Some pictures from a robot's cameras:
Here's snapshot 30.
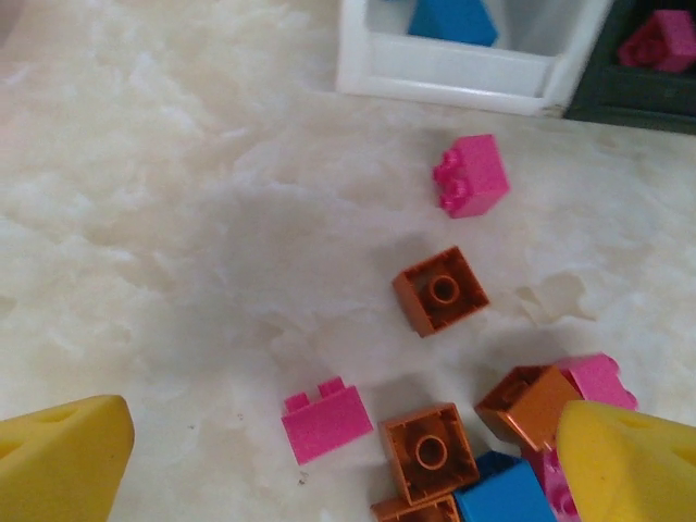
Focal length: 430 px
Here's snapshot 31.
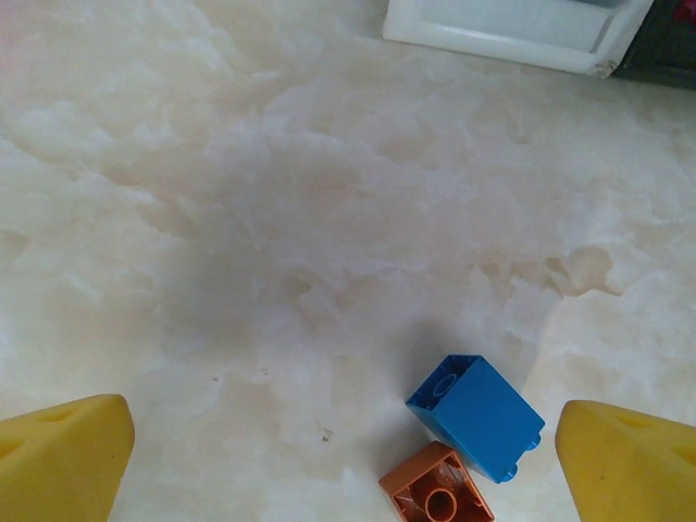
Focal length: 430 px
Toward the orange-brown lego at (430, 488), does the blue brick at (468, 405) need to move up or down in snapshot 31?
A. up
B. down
B.
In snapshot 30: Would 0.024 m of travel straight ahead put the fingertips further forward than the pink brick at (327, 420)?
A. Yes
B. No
B.
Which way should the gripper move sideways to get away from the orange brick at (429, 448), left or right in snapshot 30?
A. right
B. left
B.
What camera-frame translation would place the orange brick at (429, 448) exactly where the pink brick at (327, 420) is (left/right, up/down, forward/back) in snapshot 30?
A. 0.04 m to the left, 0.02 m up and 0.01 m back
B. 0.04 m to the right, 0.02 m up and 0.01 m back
A.
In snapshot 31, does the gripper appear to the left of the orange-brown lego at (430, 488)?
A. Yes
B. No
A.
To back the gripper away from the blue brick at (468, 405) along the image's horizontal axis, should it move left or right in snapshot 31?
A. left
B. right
A.
